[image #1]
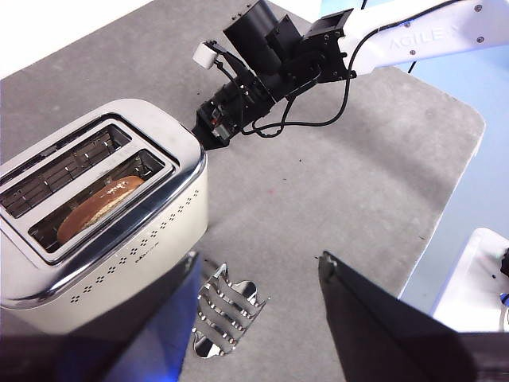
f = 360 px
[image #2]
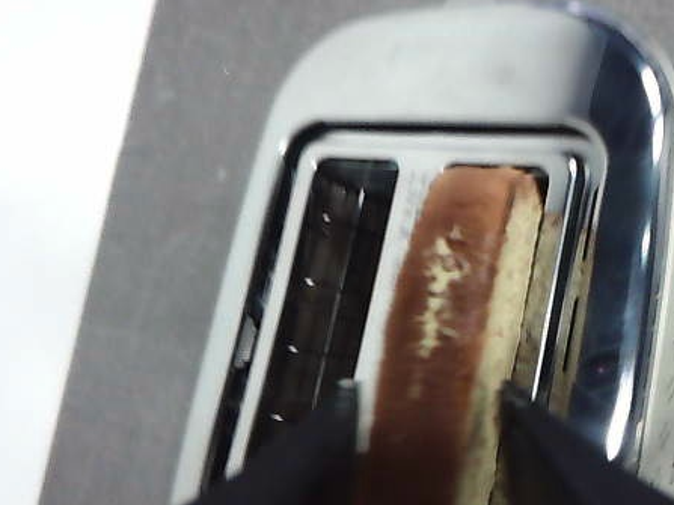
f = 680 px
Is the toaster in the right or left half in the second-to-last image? left
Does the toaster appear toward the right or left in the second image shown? right
